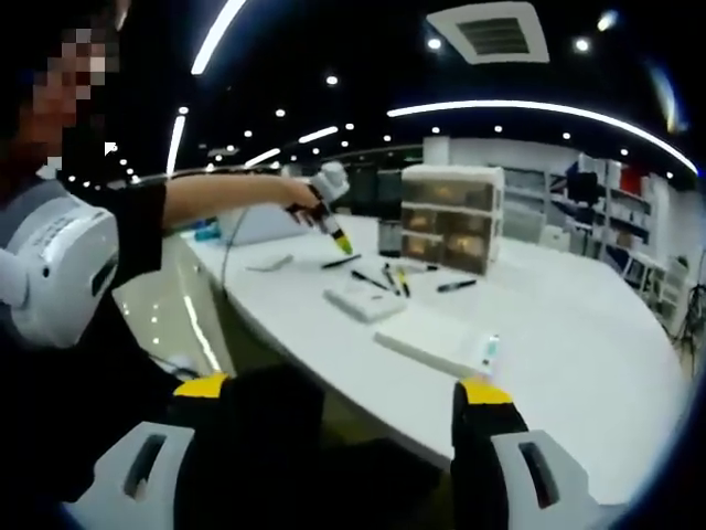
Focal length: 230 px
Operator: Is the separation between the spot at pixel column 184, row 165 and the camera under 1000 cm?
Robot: yes
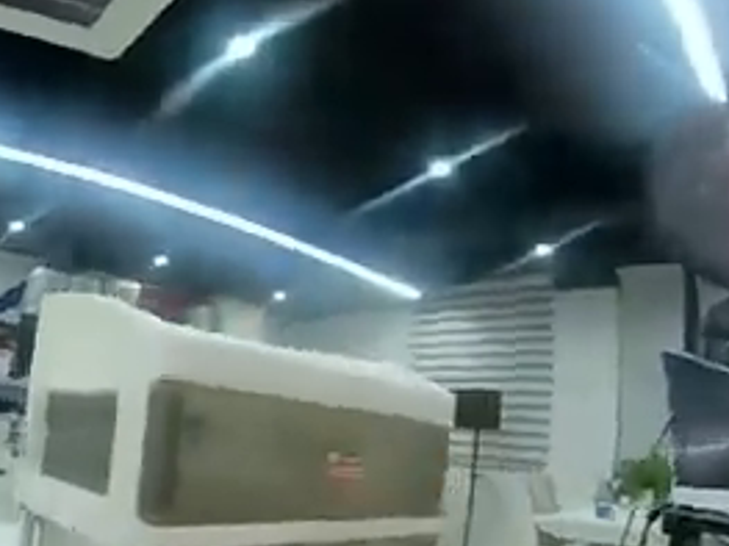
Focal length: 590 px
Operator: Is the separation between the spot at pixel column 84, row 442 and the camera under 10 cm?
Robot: no
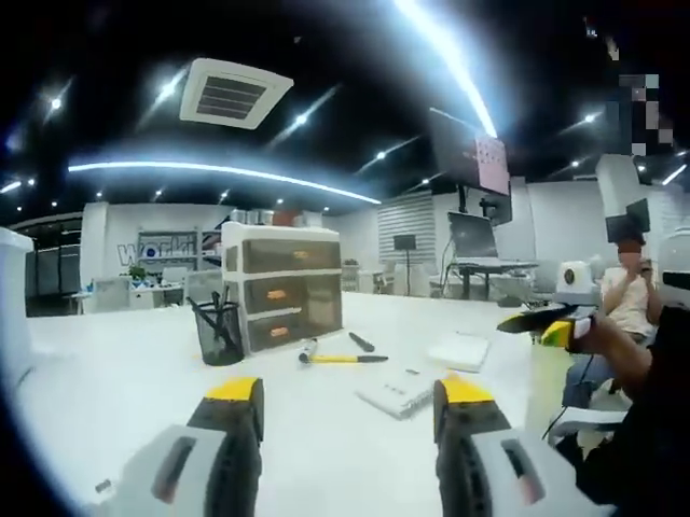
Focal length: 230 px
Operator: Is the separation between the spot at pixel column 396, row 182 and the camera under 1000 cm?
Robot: yes
